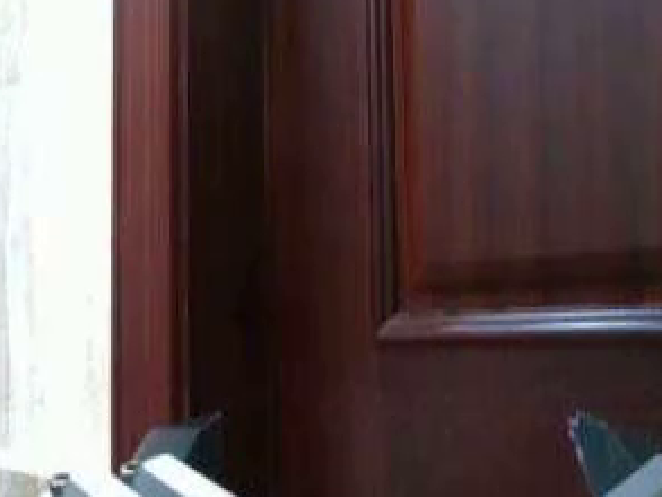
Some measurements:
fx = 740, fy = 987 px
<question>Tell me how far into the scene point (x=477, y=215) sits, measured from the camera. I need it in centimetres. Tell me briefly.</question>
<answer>54.8 cm from the camera.</answer>
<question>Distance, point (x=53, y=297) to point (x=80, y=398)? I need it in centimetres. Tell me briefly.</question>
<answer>Approximately 8.2 cm.</answer>
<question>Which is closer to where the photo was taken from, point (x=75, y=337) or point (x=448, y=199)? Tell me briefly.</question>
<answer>The closer one is point (x=448, y=199).</answer>
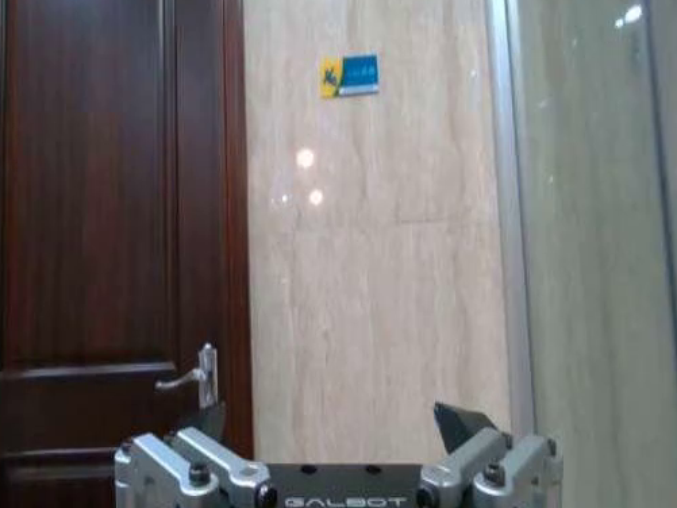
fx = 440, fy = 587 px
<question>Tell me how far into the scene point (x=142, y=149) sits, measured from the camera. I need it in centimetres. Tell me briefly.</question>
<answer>96.6 cm from the camera.</answer>
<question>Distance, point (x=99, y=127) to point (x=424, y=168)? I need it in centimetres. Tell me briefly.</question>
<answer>Approximately 72.3 cm.</answer>
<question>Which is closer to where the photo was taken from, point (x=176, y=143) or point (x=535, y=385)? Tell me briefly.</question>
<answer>The closer one is point (x=535, y=385).</answer>
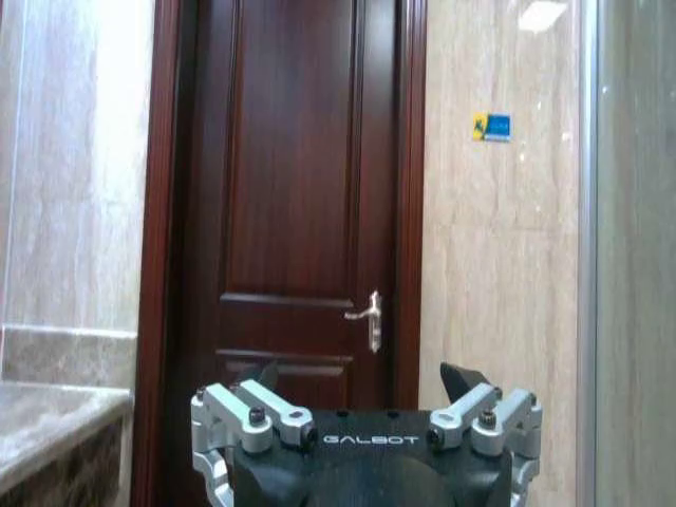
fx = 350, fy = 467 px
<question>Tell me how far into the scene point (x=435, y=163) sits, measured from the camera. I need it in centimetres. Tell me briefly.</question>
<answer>102.5 cm from the camera.</answer>
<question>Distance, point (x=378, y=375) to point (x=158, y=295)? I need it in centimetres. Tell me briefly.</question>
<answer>Approximately 66.0 cm.</answer>
